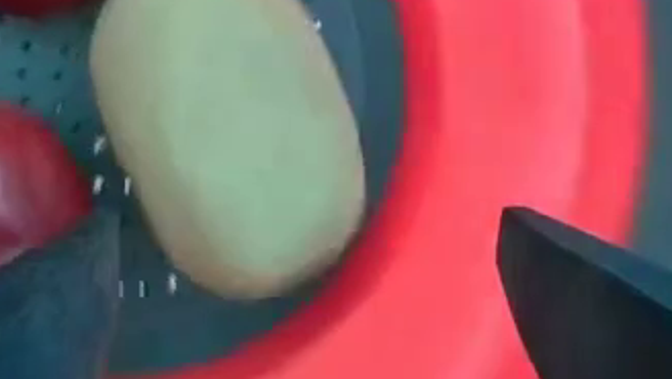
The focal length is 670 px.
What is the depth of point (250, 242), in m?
0.122
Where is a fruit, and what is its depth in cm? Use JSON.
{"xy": [220, 91], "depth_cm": 12.2}
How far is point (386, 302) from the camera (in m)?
0.146
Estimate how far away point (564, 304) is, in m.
0.087
